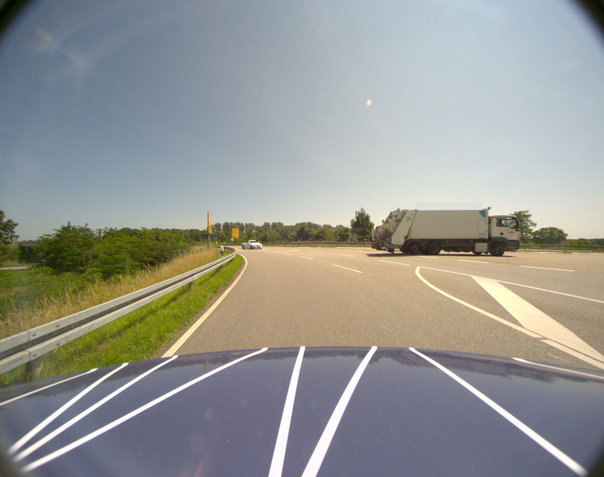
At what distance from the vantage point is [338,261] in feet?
46.5

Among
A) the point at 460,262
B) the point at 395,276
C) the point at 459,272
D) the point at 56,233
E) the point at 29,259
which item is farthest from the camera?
the point at 29,259

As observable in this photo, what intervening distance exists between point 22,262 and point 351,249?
359 ft

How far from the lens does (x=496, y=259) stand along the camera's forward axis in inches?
527

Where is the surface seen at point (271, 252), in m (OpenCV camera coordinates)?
(-3.90, 1.40, 25.91)

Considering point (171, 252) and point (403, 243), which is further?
point (171, 252)

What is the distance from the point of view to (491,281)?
7.01 m

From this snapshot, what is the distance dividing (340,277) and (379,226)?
9.36 metres

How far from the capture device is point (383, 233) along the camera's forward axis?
648 inches

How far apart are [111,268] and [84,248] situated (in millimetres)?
35344

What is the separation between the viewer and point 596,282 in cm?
618

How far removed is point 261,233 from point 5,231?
50921 millimetres

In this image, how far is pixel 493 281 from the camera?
6939mm

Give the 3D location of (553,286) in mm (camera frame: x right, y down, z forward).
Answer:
(7074, 1294, 5997)

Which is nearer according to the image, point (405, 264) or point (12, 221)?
point (405, 264)

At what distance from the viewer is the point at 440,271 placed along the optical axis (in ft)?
30.3

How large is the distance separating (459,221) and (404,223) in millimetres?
3707

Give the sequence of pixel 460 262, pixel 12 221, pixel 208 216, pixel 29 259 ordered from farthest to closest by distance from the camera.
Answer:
1. pixel 29 259
2. pixel 12 221
3. pixel 208 216
4. pixel 460 262

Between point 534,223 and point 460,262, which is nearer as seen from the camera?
point 460,262

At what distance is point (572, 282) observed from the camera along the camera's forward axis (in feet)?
20.9

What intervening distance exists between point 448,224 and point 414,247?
9.00 ft

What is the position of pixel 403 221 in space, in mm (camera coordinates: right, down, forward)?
(7572, -1497, 16035)

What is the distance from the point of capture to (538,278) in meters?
7.06
